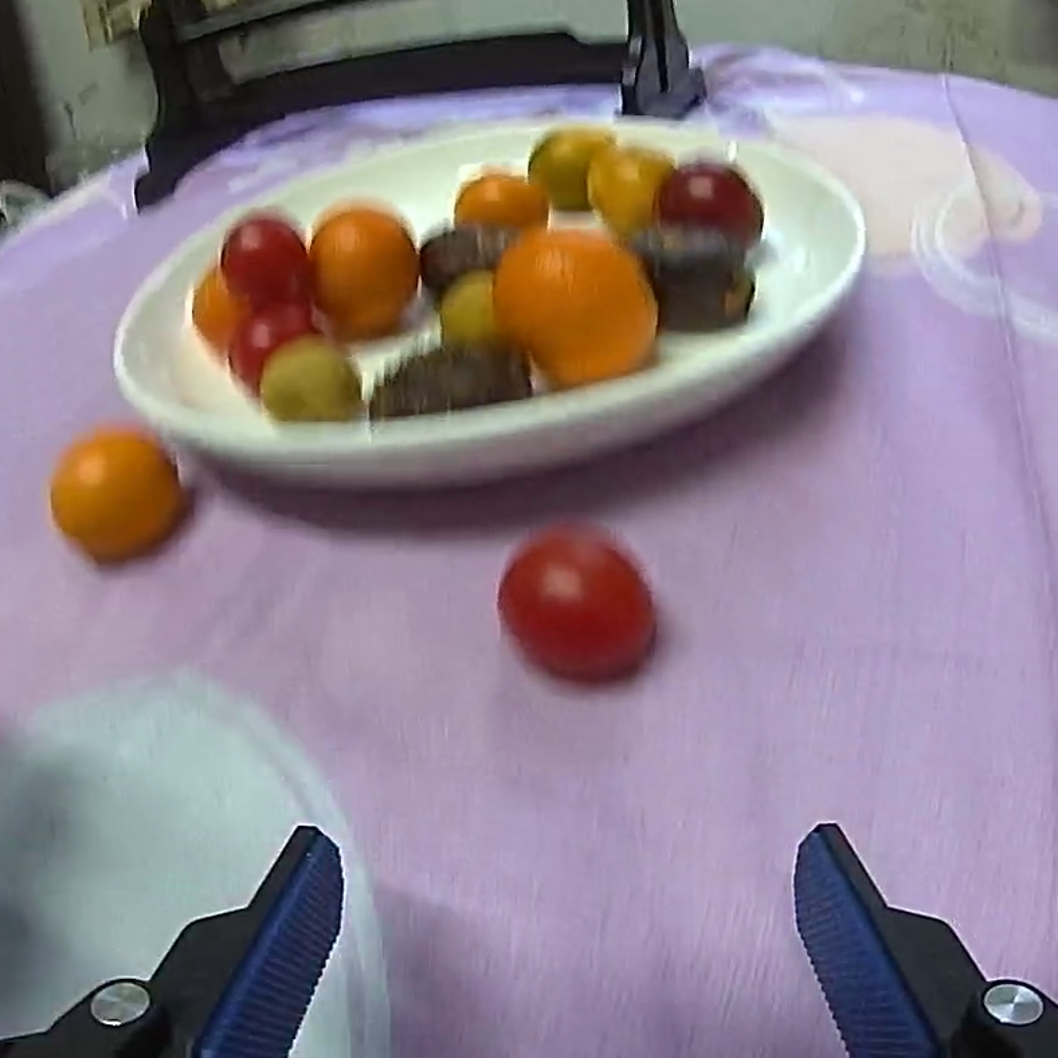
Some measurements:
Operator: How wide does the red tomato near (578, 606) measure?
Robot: about 27 millimetres
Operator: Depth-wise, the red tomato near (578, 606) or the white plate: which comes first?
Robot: the red tomato
